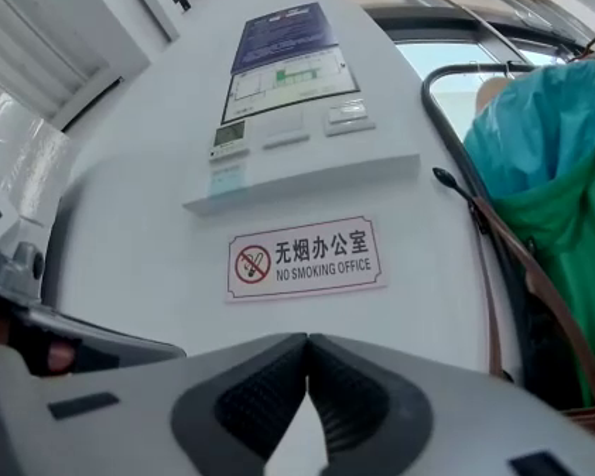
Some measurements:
Question: How big is the depth gap between point column 188, row 137 and point column 259, row 189? [centimetres]
Answer: around 14.1 cm

Question: How big is the depth gap between point column 150, row 256 and point column 390, row 204? [centimetres]
Answer: around 9.8 cm

Question: How big is the depth gap between point column 197, row 48 and point column 209, row 366? [centimetres]
Answer: around 62.6 cm

Question: Give me the range from the camera to point column 330, row 99. [centimetres]
Answer: around 35.6 cm

Question: Find the real distance, not the image one, between point column 390, row 204 and point column 188, row 137. [centimetres]
Answer: around 50.9 cm

